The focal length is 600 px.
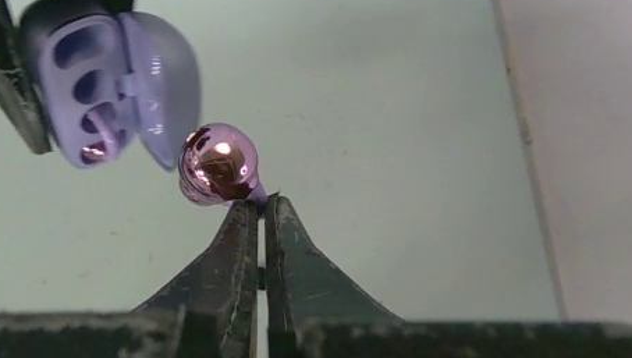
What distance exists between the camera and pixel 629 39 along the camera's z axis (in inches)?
24.01

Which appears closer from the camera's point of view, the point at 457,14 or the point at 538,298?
the point at 457,14

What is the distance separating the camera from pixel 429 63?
2.136 feet

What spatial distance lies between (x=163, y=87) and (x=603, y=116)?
0.60 m

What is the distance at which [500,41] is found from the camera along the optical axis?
2.332 ft

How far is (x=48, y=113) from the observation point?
0.18 meters

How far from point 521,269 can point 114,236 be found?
1.580 feet

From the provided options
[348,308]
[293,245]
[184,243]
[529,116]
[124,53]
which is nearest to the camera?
[348,308]

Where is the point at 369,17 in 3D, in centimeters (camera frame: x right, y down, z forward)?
(5.3, -16.5, 60.6)

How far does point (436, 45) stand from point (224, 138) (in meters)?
0.56

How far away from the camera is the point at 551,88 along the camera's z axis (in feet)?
2.28

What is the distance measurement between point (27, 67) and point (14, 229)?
30.6 centimetres

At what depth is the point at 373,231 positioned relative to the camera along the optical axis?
0.61 meters

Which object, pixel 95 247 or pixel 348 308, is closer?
pixel 348 308

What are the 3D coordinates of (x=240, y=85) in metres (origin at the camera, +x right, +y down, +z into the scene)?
(-0.069, -0.084, 0.531)

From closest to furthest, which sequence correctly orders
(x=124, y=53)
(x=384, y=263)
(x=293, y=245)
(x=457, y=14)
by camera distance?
(x=293, y=245), (x=124, y=53), (x=384, y=263), (x=457, y=14)

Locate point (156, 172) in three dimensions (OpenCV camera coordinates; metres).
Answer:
(-0.134, -0.006, 0.492)

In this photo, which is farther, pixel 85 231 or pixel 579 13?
pixel 579 13

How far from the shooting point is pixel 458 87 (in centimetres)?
67.5

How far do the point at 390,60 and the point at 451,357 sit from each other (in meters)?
0.61

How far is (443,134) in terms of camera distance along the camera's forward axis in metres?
0.66

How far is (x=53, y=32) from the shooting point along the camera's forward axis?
0.16 meters

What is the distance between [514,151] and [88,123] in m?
0.62
